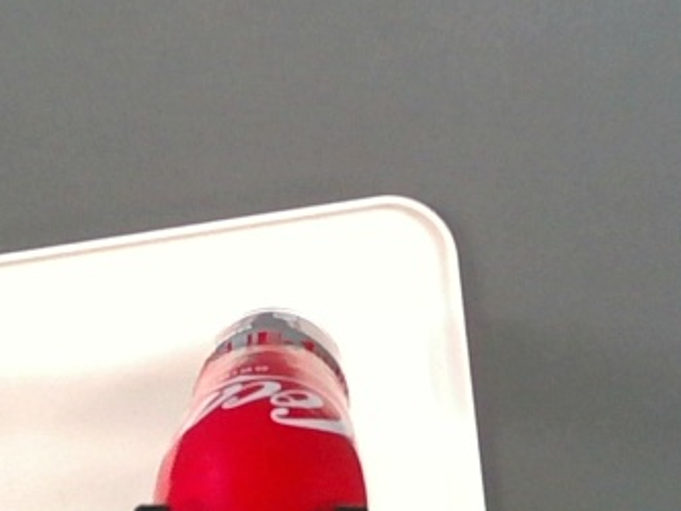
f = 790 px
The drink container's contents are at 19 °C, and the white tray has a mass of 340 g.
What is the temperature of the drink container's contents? The contents are at 19 °C.
Estimate the distance between the camera and the spot at pixel <208, 347>. In centimetres, please. 40.3cm.
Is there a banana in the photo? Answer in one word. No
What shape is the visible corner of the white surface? The corner is smoothly rounded.
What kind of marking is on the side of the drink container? It has flowing white script lettering.
which of the spot at pixel <117, 462> and the spot at <263, 483> does the camera see from farther away The spot at pixel <117, 462>.
